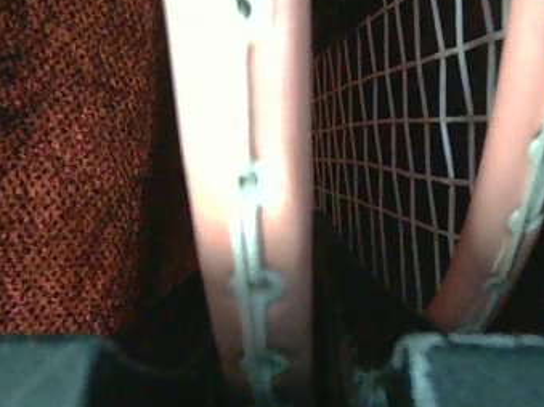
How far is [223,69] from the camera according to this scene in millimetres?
71

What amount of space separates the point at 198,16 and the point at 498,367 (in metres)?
0.05

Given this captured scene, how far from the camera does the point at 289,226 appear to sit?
3.18 inches

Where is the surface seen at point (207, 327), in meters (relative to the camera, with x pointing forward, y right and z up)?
(0.084, -0.008, -0.016)

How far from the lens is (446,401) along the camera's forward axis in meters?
0.03

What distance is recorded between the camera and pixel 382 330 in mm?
81

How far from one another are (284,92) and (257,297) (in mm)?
28

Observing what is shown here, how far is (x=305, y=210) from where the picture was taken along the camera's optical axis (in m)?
0.08

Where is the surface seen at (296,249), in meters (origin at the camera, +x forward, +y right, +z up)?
(0.083, 0.003, -0.006)

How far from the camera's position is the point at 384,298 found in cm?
9.4

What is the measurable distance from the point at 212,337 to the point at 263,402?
0.02 m

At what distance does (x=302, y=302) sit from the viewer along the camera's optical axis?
3.42 inches

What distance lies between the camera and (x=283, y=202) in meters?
0.08

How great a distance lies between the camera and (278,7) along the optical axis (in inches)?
2.72

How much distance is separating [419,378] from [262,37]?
45 millimetres

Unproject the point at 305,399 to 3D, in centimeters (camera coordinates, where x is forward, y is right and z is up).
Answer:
(9.8, 0.5, -3.0)
